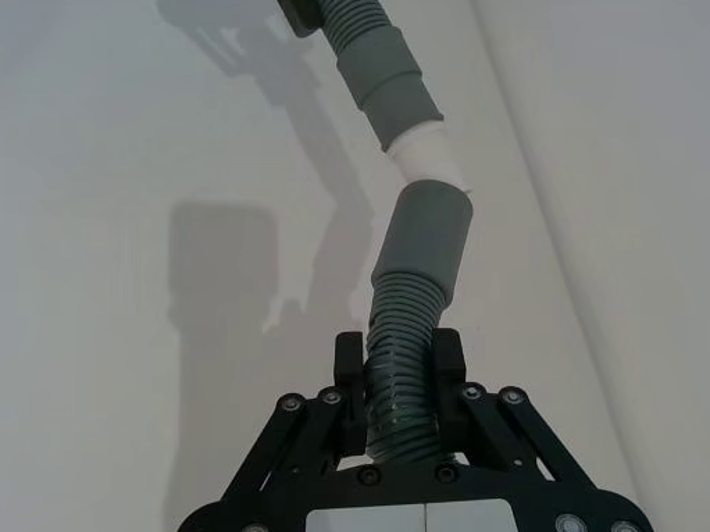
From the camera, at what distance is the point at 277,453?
0.13m

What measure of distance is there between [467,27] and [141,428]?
0.34 metres

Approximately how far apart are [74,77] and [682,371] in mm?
405

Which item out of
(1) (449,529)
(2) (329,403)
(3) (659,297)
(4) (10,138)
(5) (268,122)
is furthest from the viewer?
(3) (659,297)

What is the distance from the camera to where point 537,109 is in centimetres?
40.1

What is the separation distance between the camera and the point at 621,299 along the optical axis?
1.214 ft

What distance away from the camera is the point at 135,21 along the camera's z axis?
276 millimetres

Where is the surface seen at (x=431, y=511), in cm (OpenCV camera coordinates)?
(1.4, 4.7, 10.0)

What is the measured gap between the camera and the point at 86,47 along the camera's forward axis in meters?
0.26

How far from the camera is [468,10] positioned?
40.7 cm

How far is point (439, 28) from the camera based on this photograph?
383mm

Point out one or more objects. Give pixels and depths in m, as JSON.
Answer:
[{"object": "spigot", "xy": [430, 154], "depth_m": 0.183}, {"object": "hollow cuff", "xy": [428, 238], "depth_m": 0.171}]

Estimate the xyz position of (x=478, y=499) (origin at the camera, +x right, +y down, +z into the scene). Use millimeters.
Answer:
(24, 46, 103)

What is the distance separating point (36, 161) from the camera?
23.1 centimetres

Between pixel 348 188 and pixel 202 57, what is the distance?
3.90 inches

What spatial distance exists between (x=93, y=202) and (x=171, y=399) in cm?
9.0

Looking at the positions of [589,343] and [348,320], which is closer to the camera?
[348,320]

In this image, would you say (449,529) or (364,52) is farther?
(364,52)
